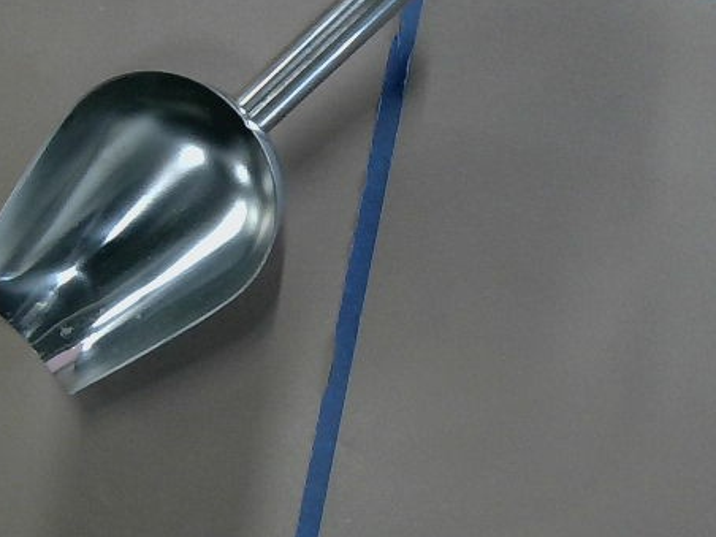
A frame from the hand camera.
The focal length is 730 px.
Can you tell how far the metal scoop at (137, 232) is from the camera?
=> ~298 mm.
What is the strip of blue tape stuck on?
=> The grey surface
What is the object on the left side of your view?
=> A metal scoop
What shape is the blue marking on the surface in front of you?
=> It is a long, narrow, nearly straight strip.
